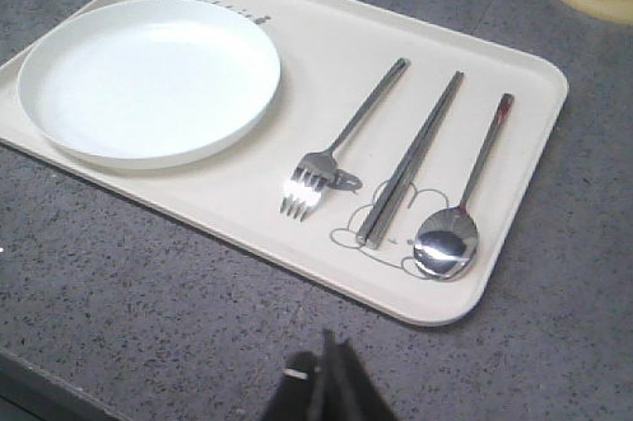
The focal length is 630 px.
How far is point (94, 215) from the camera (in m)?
0.396
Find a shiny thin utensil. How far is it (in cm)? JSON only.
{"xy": [371, 234], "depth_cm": 38.6}
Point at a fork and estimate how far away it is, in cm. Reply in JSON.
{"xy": [316, 169], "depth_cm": 40.8}
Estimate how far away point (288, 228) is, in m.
0.392
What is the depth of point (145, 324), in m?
0.347
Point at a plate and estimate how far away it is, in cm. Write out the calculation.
Pixel: (147, 82)
Opposite edges: (18, 83), (278, 83)
Size in pixels = 278 - 18 = 260 px
Actual size ≈ 18.4 cm
Depth = focal length · actual size / size in pixels = 630 · 18.4 / 260 = 44.6 cm
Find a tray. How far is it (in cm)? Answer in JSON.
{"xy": [336, 42], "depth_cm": 51.4}
